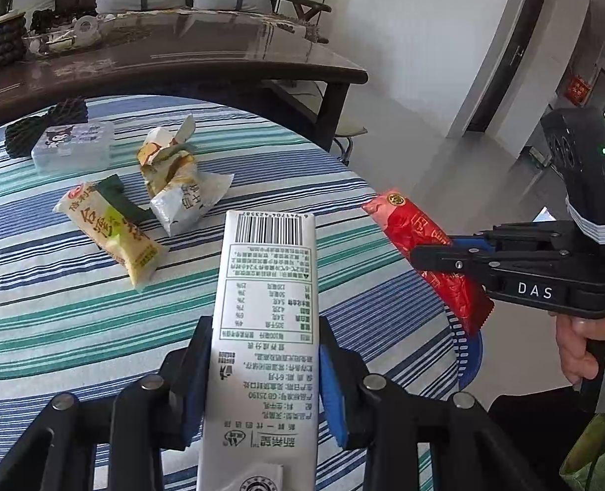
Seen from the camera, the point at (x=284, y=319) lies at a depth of 10.5 centimeters.
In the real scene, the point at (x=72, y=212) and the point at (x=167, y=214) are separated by 7.4 centimeters, point to point.
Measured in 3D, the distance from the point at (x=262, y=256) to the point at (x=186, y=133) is 23.3 centimeters.
